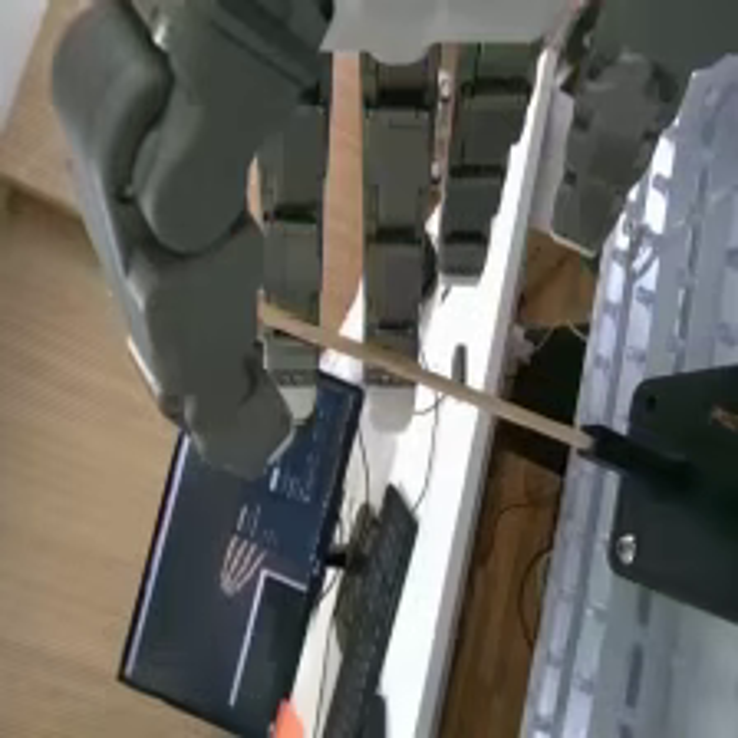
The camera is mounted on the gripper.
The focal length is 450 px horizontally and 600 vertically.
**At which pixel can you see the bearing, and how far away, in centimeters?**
No bearing in this image

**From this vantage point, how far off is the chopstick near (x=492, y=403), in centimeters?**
18.1 cm

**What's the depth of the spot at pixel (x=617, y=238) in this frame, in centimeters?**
26.4 cm

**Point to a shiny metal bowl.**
Not in this picture

